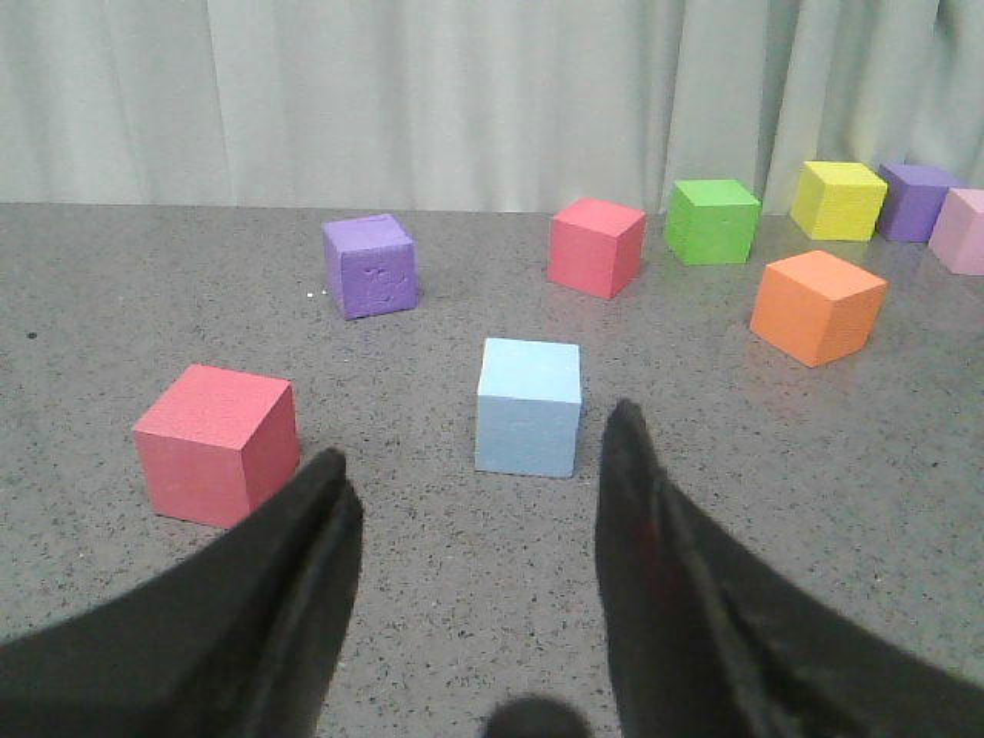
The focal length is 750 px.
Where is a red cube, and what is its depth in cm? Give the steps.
Pixel: (217, 442)
Edge pixels: (135, 432), (297, 461)
Span in the image = √((297 - 135)² + (461 - 432)²) = 165 px
Real span ≈ 9.1 cm
Distance from the camera = focal length × real span / span in the image = 750 × 9.1 / 165 = 41.4 cm
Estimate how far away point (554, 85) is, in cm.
72.7
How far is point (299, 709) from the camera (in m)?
0.092
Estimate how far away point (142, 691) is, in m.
0.060
